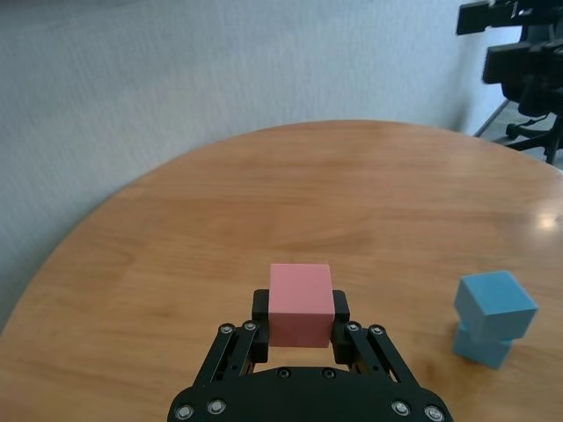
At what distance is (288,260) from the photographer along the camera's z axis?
0.333 metres

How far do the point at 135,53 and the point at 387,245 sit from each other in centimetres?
39.0

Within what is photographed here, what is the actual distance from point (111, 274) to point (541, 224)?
0.425 meters

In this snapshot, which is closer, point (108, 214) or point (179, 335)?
point (179, 335)

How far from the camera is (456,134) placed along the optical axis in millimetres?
482

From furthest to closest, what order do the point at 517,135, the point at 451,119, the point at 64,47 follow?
1. the point at 517,135
2. the point at 451,119
3. the point at 64,47

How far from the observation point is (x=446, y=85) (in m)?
1.330

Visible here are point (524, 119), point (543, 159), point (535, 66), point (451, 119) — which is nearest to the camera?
point (535, 66)

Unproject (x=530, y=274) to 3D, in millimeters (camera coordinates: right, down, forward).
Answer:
(210, 50, 283)

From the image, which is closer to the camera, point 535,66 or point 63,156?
point 535,66

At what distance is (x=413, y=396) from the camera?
100mm

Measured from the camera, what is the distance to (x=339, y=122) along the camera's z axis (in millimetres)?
559

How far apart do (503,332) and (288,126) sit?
445 millimetres

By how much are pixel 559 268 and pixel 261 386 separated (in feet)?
0.976

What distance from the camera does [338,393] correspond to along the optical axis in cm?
10.4

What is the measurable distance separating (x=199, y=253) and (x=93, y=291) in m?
0.106

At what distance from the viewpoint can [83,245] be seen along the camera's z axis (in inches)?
15.49

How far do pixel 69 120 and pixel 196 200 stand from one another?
178 millimetres

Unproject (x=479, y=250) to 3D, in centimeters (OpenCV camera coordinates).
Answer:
(18.4, 3.2, 31.1)

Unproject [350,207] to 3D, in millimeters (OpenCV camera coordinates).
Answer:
(82, -8, 385)

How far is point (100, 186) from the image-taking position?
468mm

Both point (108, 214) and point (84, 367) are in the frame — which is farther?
point (108, 214)

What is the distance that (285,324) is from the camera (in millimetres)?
155
